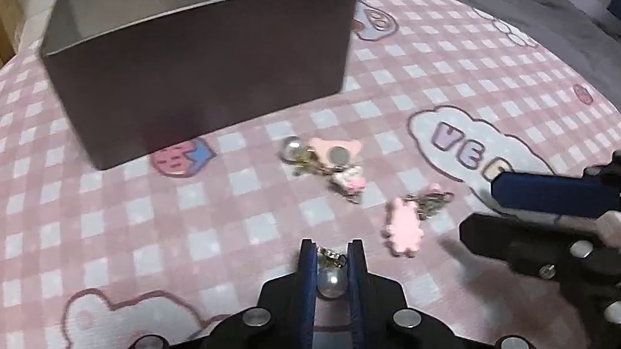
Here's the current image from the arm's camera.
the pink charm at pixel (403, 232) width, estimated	1.5 centimetres.
